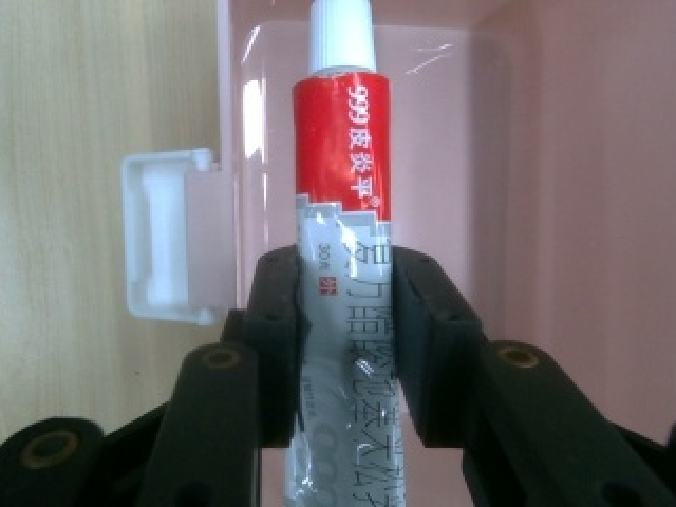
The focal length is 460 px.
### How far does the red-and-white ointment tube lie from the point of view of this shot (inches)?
3.3 in

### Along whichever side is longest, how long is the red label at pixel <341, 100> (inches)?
0.9 in

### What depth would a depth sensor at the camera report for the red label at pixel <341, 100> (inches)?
3.0 in

